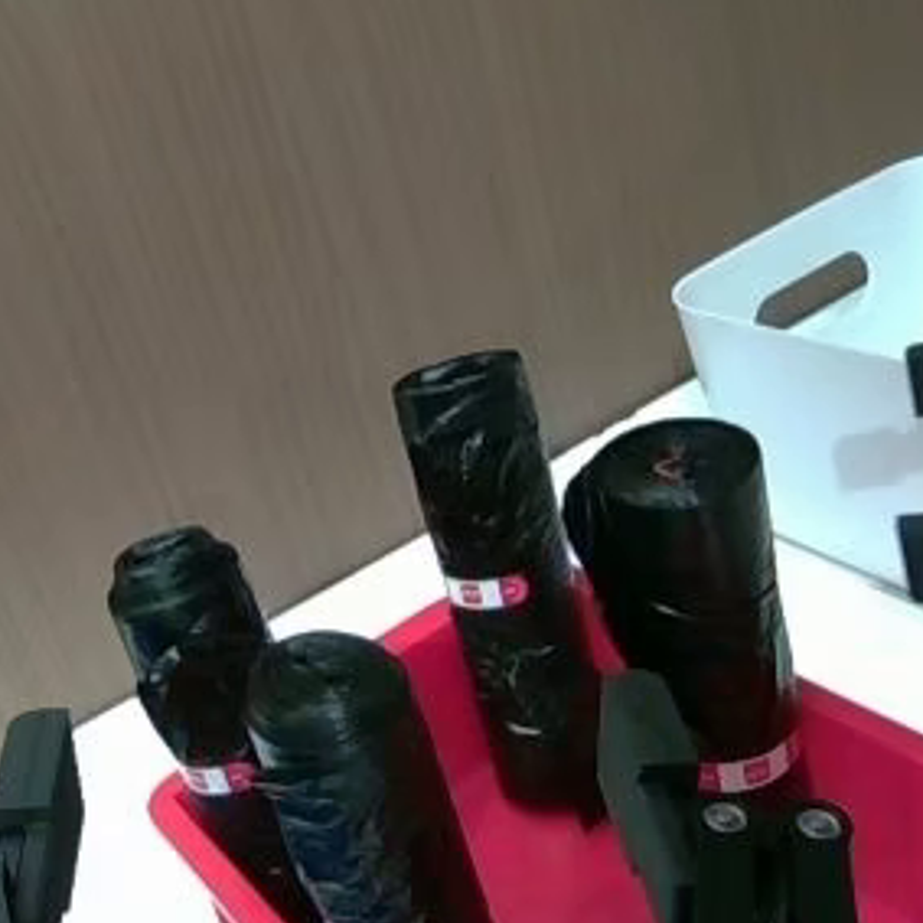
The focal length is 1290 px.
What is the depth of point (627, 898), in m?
0.416
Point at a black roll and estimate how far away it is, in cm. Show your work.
Location: (350, 771)
Endpoints: (292, 855), (452, 799)
Size in the image = √((452 − 292)² + (855 − 799)²) = 170 px
True size ≈ 4.1 cm
Depth = focal length × true size / size in the image = 1290 × 4.1 / 170 = 31.1 cm
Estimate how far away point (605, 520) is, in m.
0.343
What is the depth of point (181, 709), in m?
0.381
